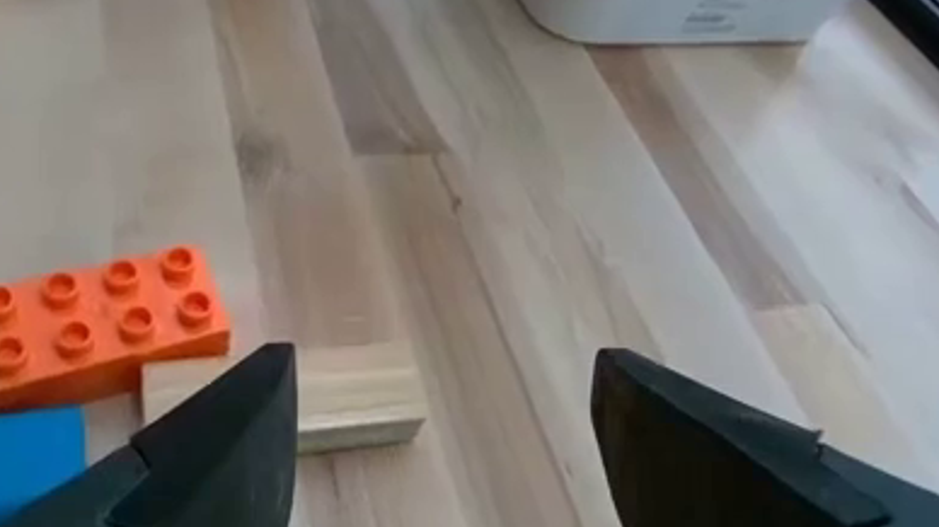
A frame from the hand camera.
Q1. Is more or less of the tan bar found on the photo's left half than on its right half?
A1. more

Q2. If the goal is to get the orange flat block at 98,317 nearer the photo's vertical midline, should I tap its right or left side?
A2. left

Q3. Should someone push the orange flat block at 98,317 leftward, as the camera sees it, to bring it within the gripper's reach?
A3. no

